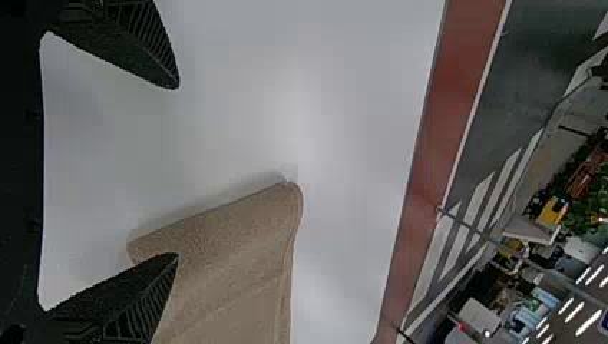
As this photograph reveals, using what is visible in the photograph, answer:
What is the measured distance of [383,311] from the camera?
3986 millimetres

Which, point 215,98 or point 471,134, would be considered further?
point 471,134

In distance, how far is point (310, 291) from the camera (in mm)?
513

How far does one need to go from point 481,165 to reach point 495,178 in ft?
3.514

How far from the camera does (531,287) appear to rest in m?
9.011

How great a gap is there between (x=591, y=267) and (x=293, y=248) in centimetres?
1166.5

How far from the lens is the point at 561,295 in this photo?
8690 millimetres

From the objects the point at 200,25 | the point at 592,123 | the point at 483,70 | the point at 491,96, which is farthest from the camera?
the point at 592,123

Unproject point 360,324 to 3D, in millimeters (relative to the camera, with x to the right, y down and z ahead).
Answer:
(143, 392, 786)

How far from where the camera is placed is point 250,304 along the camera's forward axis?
14.95 inches

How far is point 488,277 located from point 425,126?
748.6 cm

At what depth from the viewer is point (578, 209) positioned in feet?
26.915

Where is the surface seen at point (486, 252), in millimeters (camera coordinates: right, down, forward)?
(4400, 1982, 7428)

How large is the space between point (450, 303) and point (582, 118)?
5.092 metres

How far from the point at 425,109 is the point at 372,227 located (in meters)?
1.974

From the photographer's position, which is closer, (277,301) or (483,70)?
(277,301)

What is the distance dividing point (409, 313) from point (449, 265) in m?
1.110

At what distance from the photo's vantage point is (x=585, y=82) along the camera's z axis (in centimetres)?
589.4

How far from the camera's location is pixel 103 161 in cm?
21.3

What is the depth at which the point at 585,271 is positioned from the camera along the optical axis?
335.91 inches

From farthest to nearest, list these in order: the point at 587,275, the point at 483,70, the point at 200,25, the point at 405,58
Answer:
the point at 587,275 → the point at 483,70 → the point at 405,58 → the point at 200,25

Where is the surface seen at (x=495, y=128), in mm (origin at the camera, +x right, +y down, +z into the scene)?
(2234, -498, 3603)

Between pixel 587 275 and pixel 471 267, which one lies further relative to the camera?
pixel 587 275
